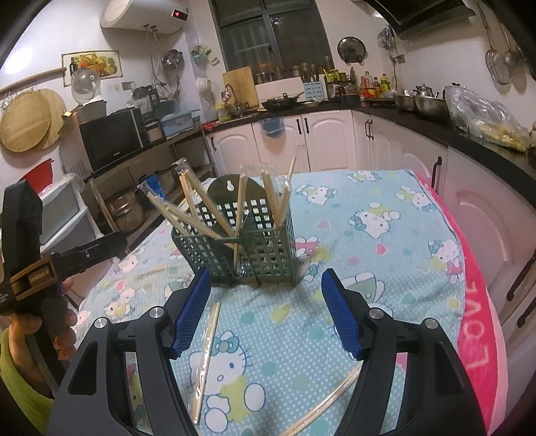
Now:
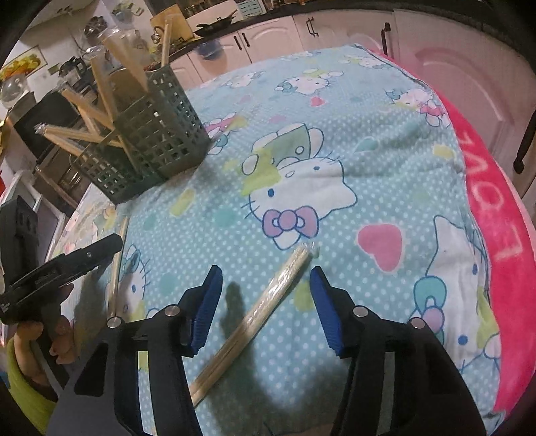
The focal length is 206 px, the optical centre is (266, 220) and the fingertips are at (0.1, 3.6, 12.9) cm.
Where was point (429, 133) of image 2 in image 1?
[448, 289]
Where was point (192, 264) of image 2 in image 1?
[291, 360]
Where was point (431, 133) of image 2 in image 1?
[449, 289]
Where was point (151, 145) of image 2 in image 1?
[261, 259]
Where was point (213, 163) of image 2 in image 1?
[308, 289]
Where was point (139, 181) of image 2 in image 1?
[234, 277]
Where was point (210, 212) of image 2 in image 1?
[306, 328]
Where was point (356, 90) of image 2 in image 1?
[408, 241]
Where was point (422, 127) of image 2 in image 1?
[444, 286]
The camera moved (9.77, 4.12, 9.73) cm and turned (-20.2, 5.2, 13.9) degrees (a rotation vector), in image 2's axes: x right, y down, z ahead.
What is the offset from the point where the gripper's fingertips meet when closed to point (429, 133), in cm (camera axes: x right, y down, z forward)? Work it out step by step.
Match in image 1: (448, 289)
Lens distortion: too large to triangulate
Depth ≈ 13.2 cm
Right of the camera ≈ 15.1 cm
Down from the camera ≈ -8.0 cm
From the fingertips = (right, down, depth) - fingertips = (15.1, -8.0, 13.2) - (0.1, 3.6, 12.9) = (15.0, -11.6, 0.3) cm
Between the fingers? no
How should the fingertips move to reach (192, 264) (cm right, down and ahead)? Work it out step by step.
Match in image 1: (291, 360)
Lens distortion: too large to triangulate
Depth ≈ 15.3 cm
Right of the camera ≈ -5.8 cm
Down from the camera ≈ 3.5 cm
From the fingertips = (right, down, depth) - fingertips = (-5.8, 3.5, 15.3) - (0.1, 3.6, 12.9) = (-5.9, -0.1, 2.4) cm
Between the fingers? no
